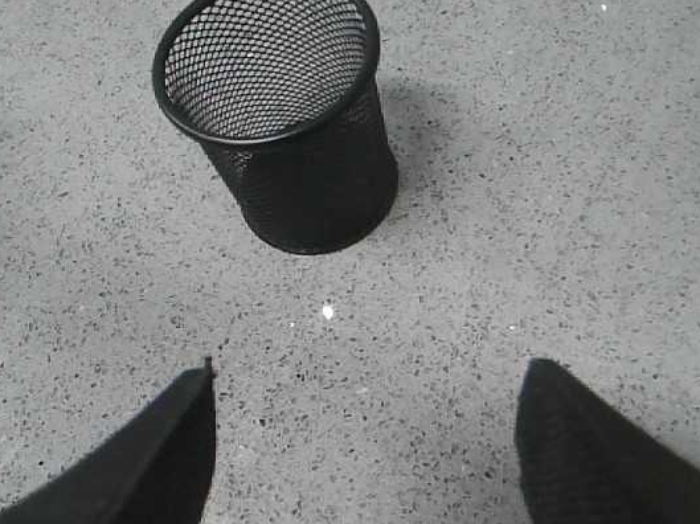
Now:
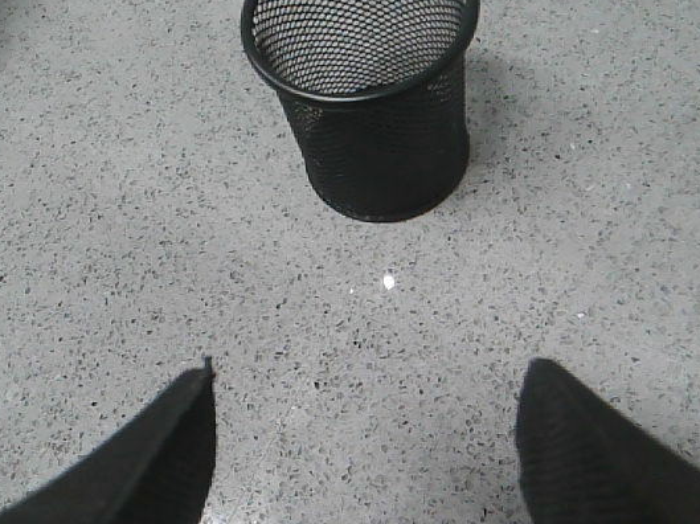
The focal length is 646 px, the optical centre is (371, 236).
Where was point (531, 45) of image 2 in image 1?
[450, 71]
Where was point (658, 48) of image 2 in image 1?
[569, 63]
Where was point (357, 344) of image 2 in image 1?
[301, 377]
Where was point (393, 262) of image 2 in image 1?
[331, 292]
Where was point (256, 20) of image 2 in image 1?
[168, 71]
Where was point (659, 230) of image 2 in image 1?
[582, 238]
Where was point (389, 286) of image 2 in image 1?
[329, 316]
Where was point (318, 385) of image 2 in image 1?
[263, 422]
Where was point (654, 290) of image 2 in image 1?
[581, 296]
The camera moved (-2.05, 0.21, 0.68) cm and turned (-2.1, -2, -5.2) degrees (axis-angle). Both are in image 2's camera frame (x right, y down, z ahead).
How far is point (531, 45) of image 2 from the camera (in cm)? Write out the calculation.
In image 1: (450, 71)
Lens distortion: small
Corrected for the turn = (450, 71) rotated by (2.1, 2, 5.2) degrees = (490, 54)
Parallax in x = 490 − 531 = -41 px
Pixels from centre = 490 − 371 = 119 px
Depth = (focal length × move right − pixels from centre × move ahead) ÷ parallax = (646 × (-2.05) − 119 × 0.68) ÷ (-41) = (-1324.3 − 80.92) ÷ (-41) = -1405.22 ÷ (-41) = 34.3 cm
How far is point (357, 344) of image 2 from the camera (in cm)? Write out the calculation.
In image 1: (301, 377)
Lens distortion: small
Corrected for the turn = (301, 377) rotated by (2.1, 2, 5.2) degrees = (313, 346)
Parallax in x = 313 − 357 = -44 px
Pixels from centre = 313 − 371 = -58 px
Depth = (focal length × move right − pixels from centre × move ahead) ÷ parallax = (646 × (-2.05) − (-58) × 0.68) ÷ (-44) = (-1324.3 − (-39.44)) ÷ (-44) = -1284.86 ÷ (-44) = 29.2 cm
